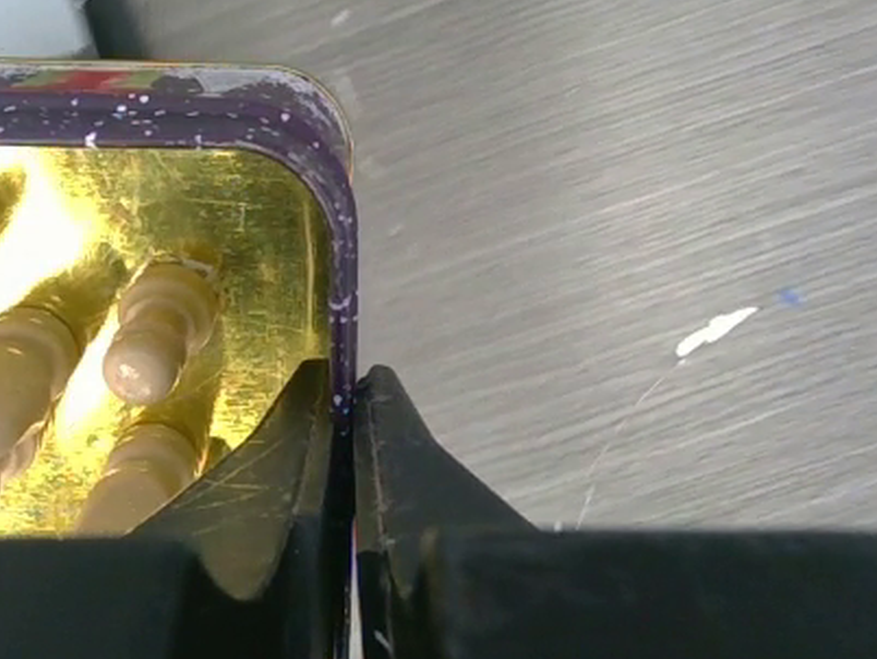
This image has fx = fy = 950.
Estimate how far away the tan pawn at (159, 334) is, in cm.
14.9
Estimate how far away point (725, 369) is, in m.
0.326
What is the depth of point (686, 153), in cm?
31.9
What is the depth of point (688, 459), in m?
0.330
